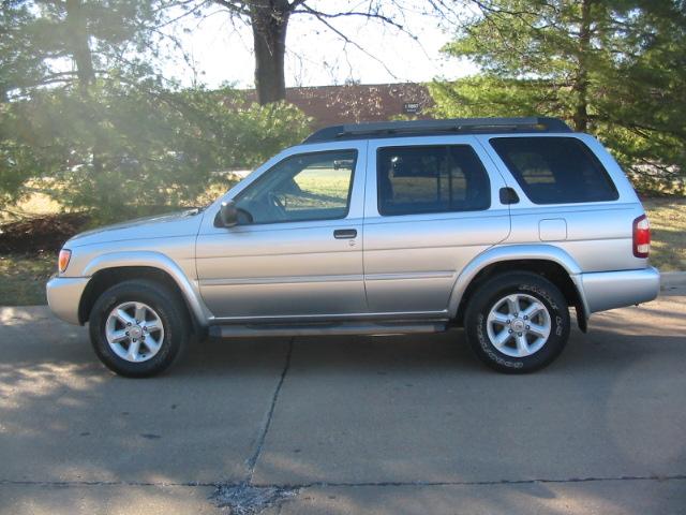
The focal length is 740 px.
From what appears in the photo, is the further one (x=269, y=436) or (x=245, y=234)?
(x=245, y=234)

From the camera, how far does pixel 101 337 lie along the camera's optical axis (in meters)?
5.77

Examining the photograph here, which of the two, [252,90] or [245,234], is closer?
[245,234]

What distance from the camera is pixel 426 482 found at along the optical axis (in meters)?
3.99

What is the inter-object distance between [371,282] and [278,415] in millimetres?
1242

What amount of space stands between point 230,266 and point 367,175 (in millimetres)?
1253

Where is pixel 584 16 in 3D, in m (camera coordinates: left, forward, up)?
(-3.95, 12.12, 3.94)

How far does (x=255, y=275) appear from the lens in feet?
18.4

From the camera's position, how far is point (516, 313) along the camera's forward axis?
562cm

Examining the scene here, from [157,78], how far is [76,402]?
5915 mm

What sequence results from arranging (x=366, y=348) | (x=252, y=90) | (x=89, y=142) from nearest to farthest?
(x=366, y=348)
(x=89, y=142)
(x=252, y=90)

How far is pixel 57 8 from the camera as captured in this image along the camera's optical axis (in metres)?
9.69

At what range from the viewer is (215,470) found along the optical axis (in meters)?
4.20

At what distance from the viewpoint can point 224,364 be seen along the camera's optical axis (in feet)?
20.4

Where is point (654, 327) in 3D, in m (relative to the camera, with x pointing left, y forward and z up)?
(-2.95, 7.03, -0.67)

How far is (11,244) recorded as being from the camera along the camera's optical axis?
37.1 ft

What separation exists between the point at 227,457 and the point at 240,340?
2639 mm

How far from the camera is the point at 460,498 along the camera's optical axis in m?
3.81

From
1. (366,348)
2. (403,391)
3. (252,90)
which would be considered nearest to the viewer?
(403,391)

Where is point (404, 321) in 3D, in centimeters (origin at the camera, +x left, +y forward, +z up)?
(-48, 576, -50)

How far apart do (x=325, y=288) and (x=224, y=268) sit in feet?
2.56

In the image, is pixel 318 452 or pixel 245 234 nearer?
pixel 318 452

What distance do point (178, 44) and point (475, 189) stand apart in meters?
6.57
